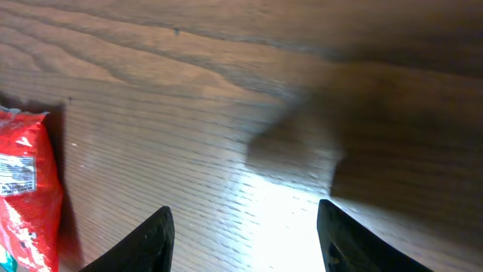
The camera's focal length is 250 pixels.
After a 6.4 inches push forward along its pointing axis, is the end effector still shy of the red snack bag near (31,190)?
no
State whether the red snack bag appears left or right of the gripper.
left
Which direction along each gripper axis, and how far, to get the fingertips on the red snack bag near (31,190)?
left 6.3 inches, down 1.8 inches and forward 3.1 inches
